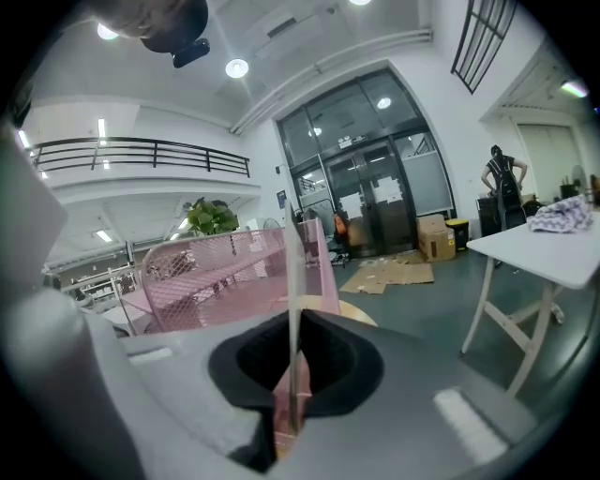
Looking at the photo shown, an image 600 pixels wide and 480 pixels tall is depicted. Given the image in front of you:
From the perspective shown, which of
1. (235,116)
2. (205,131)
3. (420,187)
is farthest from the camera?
(235,116)

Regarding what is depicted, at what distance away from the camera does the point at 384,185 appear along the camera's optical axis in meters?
2.65

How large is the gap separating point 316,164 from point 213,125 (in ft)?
11.10

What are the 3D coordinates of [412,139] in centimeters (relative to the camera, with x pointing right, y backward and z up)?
(235.7, -214.5, 212.2)

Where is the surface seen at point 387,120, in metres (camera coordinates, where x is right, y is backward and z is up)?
(1.930, -2.310, 2.667)

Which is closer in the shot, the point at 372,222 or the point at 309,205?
the point at 372,222

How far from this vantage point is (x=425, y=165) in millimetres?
2153

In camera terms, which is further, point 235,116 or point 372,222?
point 235,116

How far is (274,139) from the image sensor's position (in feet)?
11.30

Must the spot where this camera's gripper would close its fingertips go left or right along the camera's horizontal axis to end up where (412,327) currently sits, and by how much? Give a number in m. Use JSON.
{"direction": "right", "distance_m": 0.921}

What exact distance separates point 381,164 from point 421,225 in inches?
59.84

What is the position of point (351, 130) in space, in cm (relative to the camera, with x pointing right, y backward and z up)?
(118.0, -277.3, 258.4)

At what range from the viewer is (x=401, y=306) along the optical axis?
1.19 metres

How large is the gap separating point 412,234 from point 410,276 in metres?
1.34

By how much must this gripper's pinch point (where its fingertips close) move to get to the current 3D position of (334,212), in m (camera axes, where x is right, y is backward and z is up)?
(0.754, -3.033, 0.671)

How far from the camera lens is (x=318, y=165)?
3270 mm

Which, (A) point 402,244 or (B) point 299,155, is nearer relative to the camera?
(A) point 402,244

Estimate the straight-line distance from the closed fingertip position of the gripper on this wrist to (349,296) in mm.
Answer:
1864

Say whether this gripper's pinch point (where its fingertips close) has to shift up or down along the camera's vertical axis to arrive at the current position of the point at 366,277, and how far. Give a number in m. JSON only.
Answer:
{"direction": "down", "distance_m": 0.566}

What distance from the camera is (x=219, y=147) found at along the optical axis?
3268 millimetres

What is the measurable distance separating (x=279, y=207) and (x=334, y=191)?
1493 millimetres

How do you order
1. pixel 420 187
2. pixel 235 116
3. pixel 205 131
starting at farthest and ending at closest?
pixel 235 116
pixel 205 131
pixel 420 187

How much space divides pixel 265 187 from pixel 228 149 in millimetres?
1643

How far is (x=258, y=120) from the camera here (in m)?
3.48

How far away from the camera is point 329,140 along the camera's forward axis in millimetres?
3071

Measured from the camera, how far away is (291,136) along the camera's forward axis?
355.6cm

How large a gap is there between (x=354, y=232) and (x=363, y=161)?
5.292 ft
